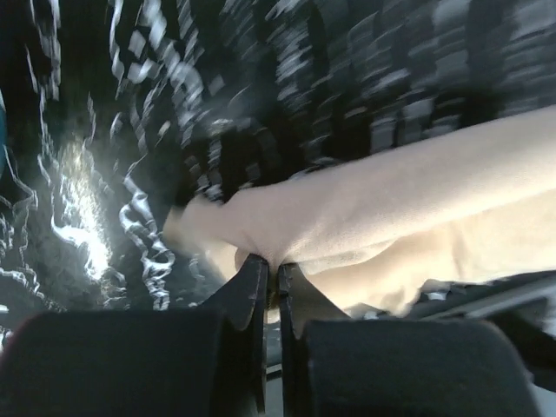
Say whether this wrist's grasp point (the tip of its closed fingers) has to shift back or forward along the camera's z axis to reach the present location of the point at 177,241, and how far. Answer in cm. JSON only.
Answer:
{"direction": "forward", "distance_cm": 17.5}

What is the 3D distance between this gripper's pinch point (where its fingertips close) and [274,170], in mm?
197

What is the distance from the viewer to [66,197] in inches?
11.16

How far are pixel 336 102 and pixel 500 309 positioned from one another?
41.9 cm

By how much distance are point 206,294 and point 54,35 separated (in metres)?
0.256

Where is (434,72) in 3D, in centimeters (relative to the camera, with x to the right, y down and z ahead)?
(17.0, -15.2, 36.7)

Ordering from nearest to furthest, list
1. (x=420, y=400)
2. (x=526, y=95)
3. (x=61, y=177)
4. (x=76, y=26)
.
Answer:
(x=420, y=400) < (x=76, y=26) < (x=61, y=177) < (x=526, y=95)

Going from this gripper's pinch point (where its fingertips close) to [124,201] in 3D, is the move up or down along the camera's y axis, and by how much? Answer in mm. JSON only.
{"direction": "up", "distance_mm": 29}

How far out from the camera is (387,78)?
13.80 inches

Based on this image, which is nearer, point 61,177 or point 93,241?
point 61,177

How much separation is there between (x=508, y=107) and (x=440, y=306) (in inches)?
10.79

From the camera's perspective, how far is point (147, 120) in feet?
0.944

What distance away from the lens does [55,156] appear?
0.273 meters

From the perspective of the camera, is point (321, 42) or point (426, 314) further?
point (426, 314)

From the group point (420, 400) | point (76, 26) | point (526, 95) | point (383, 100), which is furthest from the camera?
point (526, 95)

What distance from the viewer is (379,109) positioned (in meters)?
0.357

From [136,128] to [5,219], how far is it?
0.129 m

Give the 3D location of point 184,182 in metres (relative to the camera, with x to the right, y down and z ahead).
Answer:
(-0.087, -0.027, 0.311)

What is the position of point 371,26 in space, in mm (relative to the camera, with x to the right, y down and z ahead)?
(91, -182, 330)

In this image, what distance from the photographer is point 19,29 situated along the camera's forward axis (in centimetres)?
24.5

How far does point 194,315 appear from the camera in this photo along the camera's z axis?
33mm

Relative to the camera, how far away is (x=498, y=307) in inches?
20.13

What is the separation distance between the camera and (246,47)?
29.8cm

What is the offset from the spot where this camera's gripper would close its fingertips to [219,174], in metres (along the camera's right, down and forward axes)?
(-0.055, -0.055, 0.171)

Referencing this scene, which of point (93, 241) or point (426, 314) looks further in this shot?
point (426, 314)

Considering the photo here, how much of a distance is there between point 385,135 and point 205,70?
19.8 centimetres
